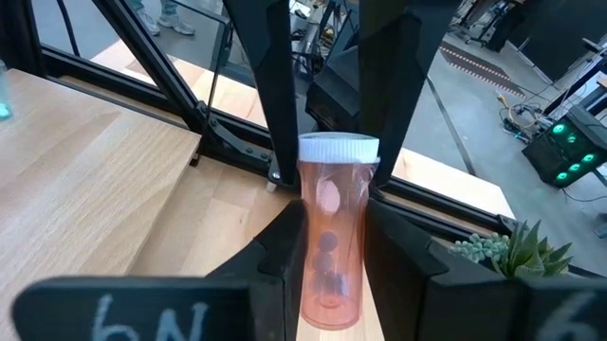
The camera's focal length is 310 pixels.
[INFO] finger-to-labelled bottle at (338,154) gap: 3 cm.
